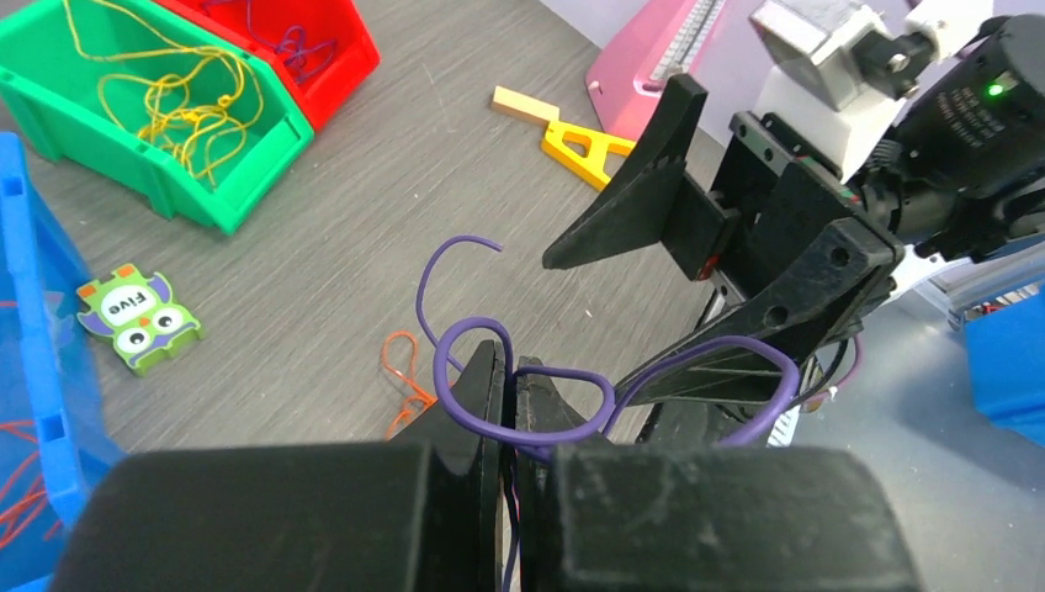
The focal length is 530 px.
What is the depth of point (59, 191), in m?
0.389
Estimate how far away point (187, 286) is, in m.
0.390
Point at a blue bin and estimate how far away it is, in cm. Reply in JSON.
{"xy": [48, 381], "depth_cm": 24.3}
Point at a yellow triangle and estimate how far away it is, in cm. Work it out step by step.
Position in the image: (604, 144)
Edges: (552, 121), (606, 159)
Apparent size = √((606 − 552)² + (159 − 121)²) = 66 px
Actual size ≈ 7.3 cm
Depth = focal length × actual size ÷ apparent size = 530 × 7.3 ÷ 66 = 58.6 cm
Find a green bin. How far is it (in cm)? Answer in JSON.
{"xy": [106, 144], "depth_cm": 35.7}
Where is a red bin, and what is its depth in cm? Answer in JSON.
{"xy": [306, 36], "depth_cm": 51.1}
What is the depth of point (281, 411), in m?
0.375
